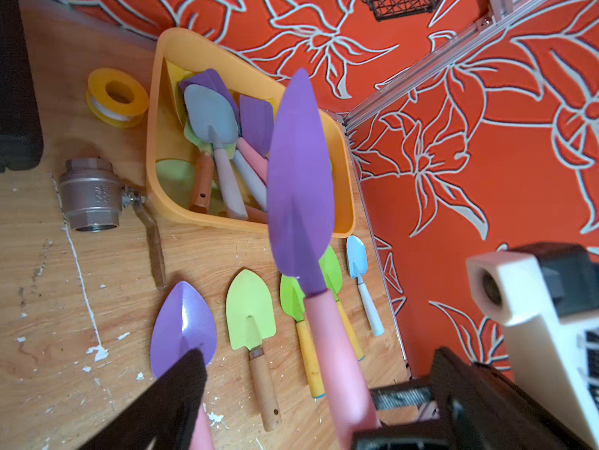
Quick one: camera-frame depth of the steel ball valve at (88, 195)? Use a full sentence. The distance between the camera and the steel ball valve at (88, 195) comes out to 250 mm.
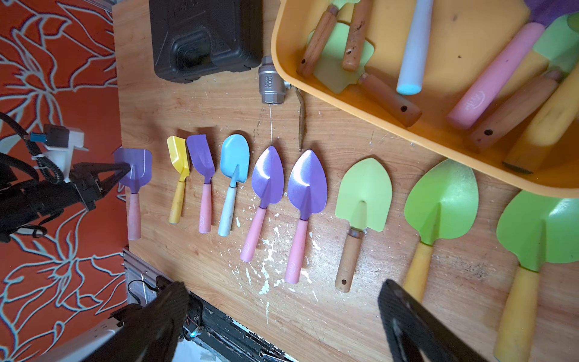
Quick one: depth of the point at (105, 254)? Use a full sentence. The distance between the camera and the point at (105, 254) comes out to 683 mm.
